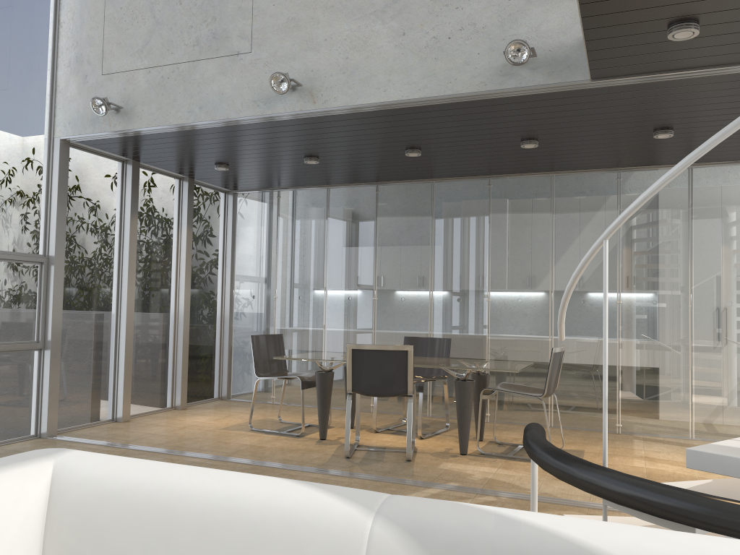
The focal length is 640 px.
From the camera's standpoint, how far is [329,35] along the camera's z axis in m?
4.82

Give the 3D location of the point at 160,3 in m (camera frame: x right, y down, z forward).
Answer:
(-1.78, -2.33, 5.45)

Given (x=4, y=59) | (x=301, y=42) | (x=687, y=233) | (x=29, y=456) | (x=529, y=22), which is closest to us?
(x=29, y=456)

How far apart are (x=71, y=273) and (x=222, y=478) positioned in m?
4.89

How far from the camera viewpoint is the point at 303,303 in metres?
7.89

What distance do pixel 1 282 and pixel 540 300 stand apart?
513 centimetres

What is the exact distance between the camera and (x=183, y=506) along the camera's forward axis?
177 centimetres

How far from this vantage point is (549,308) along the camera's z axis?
6.81 metres

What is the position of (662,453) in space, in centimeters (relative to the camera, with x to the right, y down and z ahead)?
(255, 153, 559)

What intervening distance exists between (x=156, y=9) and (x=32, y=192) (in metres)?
1.93

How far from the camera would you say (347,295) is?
767cm

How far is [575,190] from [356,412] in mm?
3286

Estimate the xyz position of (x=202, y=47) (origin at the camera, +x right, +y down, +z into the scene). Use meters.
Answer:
(-1.37, -1.89, 5.26)

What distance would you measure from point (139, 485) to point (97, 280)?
4.98m

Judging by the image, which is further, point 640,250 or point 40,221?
point 640,250

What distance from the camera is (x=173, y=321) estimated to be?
741cm

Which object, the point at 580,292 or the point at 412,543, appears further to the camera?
the point at 580,292

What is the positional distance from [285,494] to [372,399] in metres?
5.79

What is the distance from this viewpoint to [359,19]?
15.5 ft

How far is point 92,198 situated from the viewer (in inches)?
248

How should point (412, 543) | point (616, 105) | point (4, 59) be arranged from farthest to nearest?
point (4, 59) → point (616, 105) → point (412, 543)

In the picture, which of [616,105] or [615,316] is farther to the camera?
[615,316]

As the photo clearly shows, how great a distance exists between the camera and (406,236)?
7430mm
